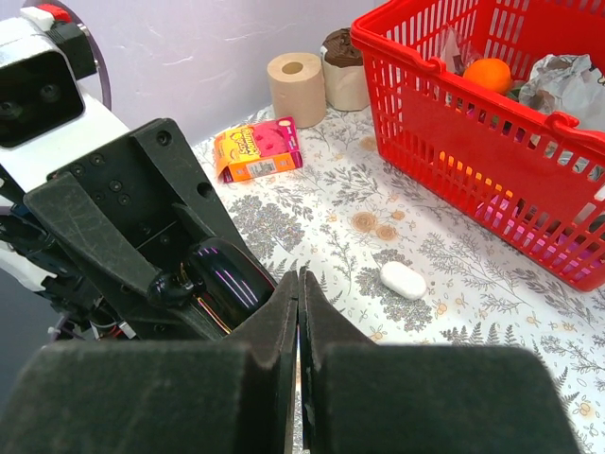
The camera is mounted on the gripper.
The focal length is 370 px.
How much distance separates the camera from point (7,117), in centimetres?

15.6 cm

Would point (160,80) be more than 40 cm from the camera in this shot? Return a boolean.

True

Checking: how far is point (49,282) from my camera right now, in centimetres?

43.2 cm

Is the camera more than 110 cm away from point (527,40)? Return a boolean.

False

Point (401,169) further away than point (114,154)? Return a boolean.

True

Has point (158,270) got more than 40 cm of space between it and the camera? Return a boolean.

False

